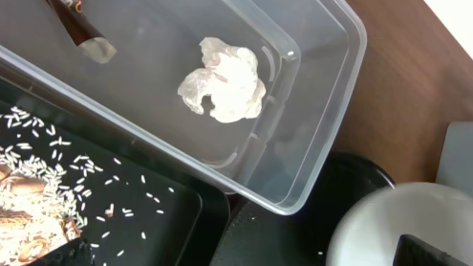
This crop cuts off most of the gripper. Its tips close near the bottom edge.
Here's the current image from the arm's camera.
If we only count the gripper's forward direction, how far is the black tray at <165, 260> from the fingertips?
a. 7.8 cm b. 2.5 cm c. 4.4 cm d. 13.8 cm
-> d
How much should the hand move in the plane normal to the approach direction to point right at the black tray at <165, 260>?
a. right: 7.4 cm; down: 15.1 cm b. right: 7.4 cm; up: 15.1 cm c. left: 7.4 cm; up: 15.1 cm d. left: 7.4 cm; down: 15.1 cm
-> d
